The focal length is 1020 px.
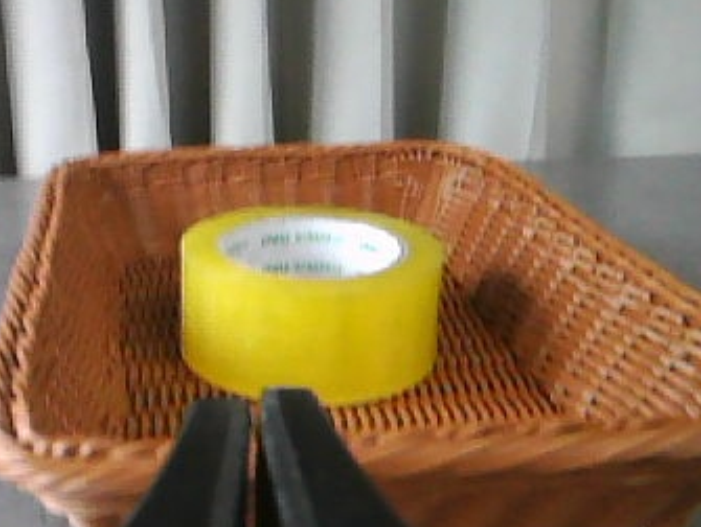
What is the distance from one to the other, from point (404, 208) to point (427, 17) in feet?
0.89

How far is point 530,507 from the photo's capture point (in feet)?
1.01

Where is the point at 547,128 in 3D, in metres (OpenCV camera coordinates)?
(0.157, -0.108, 0.832)

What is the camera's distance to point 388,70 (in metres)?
0.78

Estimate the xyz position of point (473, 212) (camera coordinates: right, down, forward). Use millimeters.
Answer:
(64, -27, 544)

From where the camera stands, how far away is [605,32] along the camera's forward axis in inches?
32.88

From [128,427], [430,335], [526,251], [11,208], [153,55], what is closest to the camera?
[128,427]

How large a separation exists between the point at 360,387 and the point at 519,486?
129 millimetres

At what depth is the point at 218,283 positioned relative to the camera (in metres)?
0.41

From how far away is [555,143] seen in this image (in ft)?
2.77

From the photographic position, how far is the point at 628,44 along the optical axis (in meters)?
0.83

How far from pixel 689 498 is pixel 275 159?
1.009ft

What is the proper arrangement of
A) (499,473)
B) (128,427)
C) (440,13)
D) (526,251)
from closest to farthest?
(499,473)
(128,427)
(526,251)
(440,13)

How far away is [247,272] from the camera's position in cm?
40.1

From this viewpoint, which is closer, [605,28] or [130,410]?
[130,410]

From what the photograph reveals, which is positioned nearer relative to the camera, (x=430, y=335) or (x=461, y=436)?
(x=461, y=436)

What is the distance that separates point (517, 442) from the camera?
0.921ft

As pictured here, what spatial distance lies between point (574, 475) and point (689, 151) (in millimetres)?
629

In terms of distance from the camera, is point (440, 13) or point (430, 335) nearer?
point (430, 335)

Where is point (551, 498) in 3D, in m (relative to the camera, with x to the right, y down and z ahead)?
(0.057, 0.067, 0.306)

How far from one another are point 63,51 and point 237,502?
687 millimetres

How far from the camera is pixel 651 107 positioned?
2.778ft

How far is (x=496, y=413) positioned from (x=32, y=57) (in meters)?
0.47
